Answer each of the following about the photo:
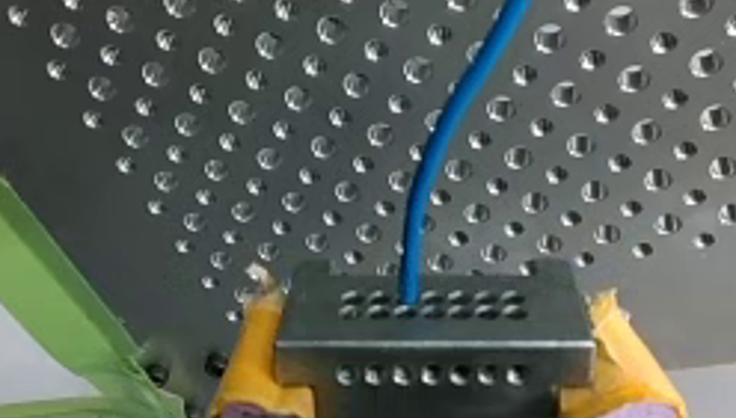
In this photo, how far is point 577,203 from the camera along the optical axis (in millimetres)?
295

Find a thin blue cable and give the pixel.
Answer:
(482, 72)

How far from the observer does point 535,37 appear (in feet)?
0.838

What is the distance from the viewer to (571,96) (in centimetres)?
27.0

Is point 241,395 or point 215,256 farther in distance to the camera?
point 215,256

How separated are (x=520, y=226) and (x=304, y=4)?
0.109 metres

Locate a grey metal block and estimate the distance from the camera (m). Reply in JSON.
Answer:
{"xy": [526, 327], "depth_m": 0.114}

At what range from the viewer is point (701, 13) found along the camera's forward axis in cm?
24.3

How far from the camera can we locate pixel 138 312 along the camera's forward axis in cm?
37.0

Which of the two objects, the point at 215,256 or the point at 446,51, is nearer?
the point at 446,51

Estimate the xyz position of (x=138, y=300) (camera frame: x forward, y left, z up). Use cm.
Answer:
(36.5, 9.2, -3.7)

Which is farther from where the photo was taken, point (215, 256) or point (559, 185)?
point (215, 256)

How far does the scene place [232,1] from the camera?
0.263 metres

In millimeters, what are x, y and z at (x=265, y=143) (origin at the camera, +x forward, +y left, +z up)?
(298, 34, 22)

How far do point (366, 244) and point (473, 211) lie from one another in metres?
0.042

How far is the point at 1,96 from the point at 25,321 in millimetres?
121

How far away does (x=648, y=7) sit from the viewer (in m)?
0.243

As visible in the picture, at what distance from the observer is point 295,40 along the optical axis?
26.8 cm

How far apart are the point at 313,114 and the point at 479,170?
0.188 feet
